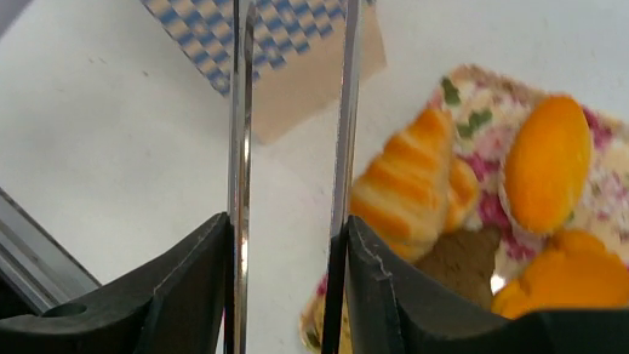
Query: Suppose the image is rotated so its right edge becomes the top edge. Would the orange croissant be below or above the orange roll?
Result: below
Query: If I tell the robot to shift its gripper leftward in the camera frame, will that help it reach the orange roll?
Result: no
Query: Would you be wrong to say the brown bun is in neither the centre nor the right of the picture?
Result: yes
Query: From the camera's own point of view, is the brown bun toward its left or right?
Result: right
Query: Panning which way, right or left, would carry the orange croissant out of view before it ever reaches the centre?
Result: left
